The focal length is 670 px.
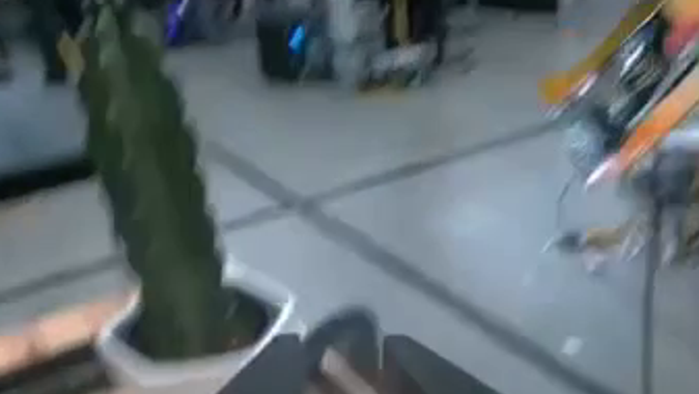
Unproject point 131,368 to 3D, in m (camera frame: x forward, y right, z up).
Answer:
(0.432, -0.146, -0.115)

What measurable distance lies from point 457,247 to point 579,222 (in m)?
0.507

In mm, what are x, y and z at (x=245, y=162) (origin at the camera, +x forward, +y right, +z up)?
(3719, -583, 185)

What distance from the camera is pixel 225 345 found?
1.540ft

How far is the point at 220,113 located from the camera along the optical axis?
4755 millimetres

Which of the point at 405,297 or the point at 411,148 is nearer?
the point at 405,297

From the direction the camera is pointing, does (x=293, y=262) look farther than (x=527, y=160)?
No

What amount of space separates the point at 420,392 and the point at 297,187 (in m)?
3.261

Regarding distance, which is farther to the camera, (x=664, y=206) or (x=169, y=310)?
(x=664, y=206)

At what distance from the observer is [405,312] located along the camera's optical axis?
87.92 inches

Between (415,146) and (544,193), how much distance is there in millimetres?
896

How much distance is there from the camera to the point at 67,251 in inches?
106.16

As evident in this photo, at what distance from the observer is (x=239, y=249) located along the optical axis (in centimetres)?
275.6

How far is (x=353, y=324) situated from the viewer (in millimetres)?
647

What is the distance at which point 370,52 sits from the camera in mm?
5087

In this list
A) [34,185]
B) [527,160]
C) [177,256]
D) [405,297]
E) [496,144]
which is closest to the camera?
[177,256]

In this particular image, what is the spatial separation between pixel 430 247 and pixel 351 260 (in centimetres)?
31.2

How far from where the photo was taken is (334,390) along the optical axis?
58.9 centimetres

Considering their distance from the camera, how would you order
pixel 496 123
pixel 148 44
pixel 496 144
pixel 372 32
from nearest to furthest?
pixel 148 44, pixel 496 144, pixel 496 123, pixel 372 32

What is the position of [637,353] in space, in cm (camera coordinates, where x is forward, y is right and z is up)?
(196.2, 81.3, -44.8)

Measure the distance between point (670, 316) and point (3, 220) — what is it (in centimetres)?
279.5

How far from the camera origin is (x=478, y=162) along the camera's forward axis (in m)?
3.470

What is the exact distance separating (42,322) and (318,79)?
4.556 metres
